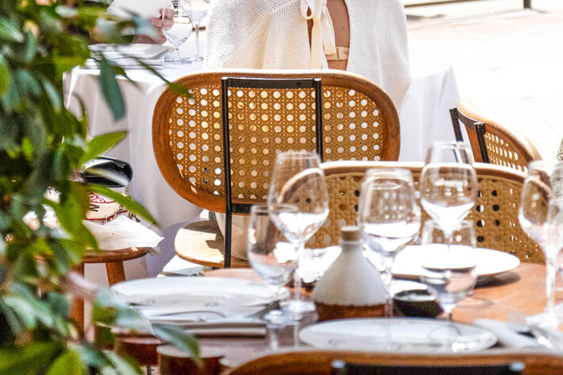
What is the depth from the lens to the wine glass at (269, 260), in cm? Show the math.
Edges: (258, 205), (291, 325)
Actual size across the view ≈ 18.5 cm
Size in the image = √((291 − 258)² + (325 − 205)²) = 124 px
Focal length ≈ 2850 px
Depth = focal length × actual size ÷ size in the image = 2850 × 18.5 ÷ 124 = 425.2 cm
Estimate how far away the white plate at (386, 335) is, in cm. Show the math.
Edges: (299, 335), (495, 335)
Actual size across the view ≈ 26.3 cm
Size in the image = 495 − 299 = 196 px
Depth = focal length × actual size ÷ size in the image = 2850 × 26.3 ÷ 196 = 382.4 cm
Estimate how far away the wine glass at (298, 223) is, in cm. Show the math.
Edges: (298, 150), (298, 314)
Actual size across the view ≈ 24.9 cm
Size in the image = 314 − 150 = 164 px
Depth = focal length × actual size ÷ size in the image = 2850 × 24.9 ÷ 164 = 432.7 cm
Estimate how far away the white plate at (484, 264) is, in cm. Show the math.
Edges: (393, 263), (520, 261)
Actual size across the view ≈ 20.5 cm
Size in the image = √((520 − 393)² + (263 − 261)²) = 127 px
Depth = focal length × actual size ÷ size in the image = 2850 × 20.5 ÷ 127 = 460.0 cm
